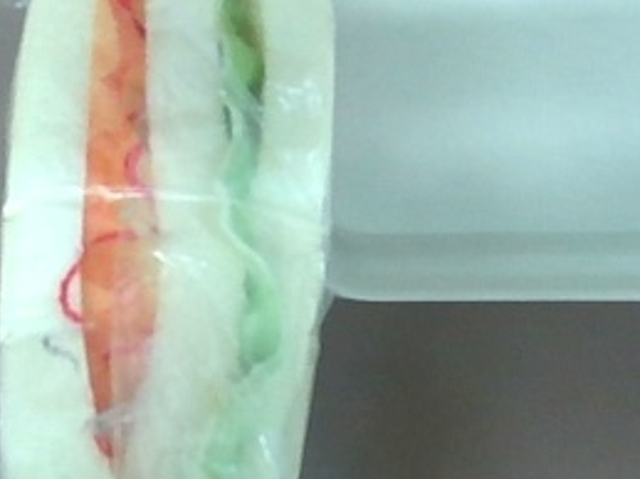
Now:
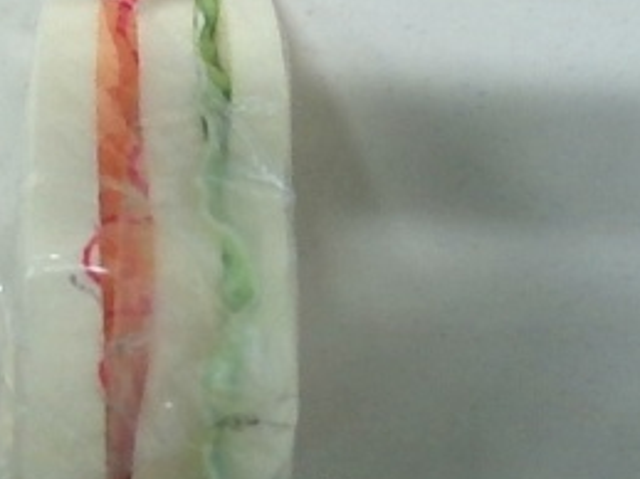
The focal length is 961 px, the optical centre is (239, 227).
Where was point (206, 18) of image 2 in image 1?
moved
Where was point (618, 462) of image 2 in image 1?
out of view
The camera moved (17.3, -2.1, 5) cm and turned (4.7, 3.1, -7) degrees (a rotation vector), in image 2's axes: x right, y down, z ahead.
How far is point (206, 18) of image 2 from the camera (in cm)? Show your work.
In image 1: it moved, so can't triangulate
Estimated depth ≈ 16.9 cm
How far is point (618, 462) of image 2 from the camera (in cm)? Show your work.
In image 1: out of view, so can't triangulate
Estimated depth ≈ 24.0 cm
